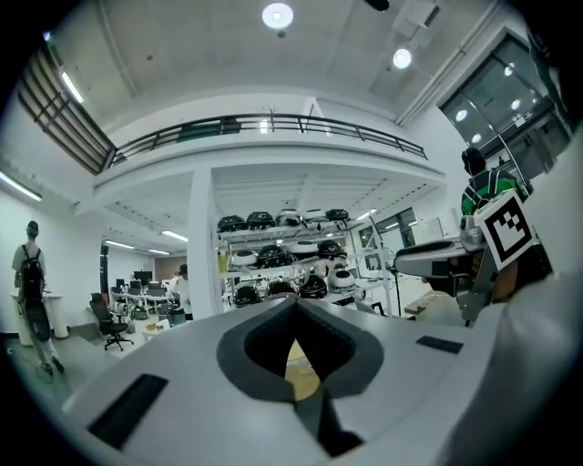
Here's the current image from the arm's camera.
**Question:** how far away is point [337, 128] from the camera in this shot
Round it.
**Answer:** 230 centimeters.

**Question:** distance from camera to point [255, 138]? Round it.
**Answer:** 149 centimeters.

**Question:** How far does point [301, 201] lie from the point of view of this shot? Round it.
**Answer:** 295 centimeters.

